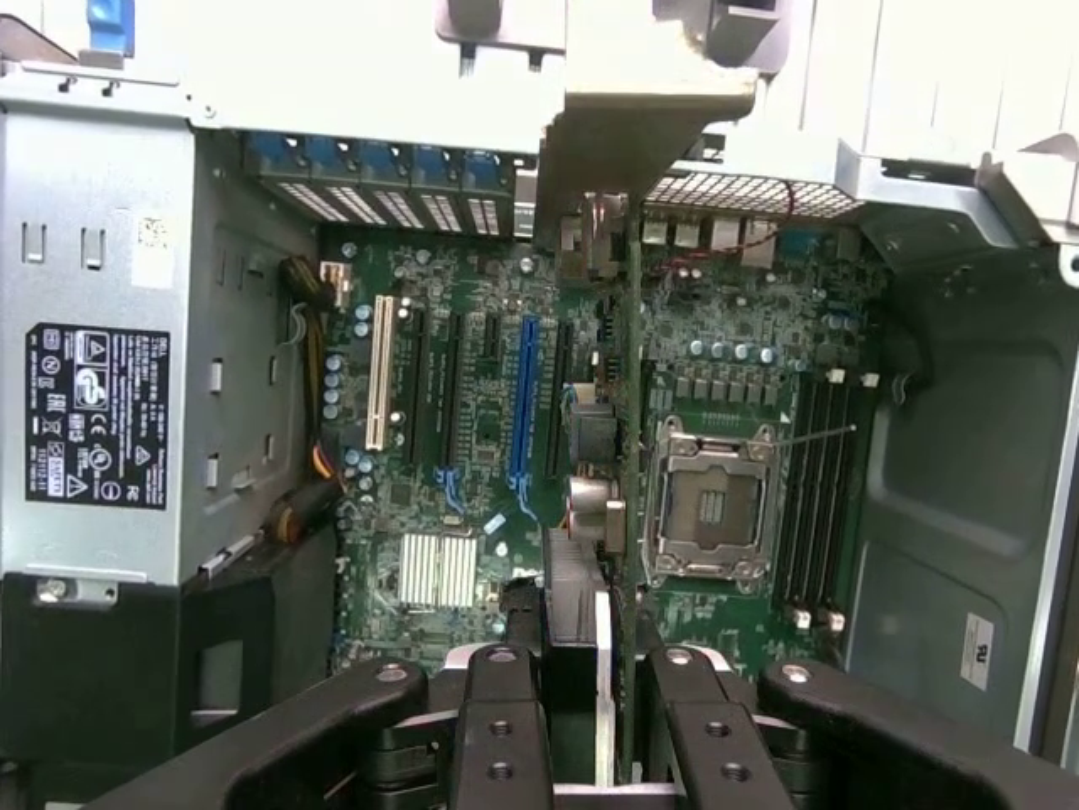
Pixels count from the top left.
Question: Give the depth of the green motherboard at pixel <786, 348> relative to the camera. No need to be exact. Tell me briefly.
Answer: 39 cm.

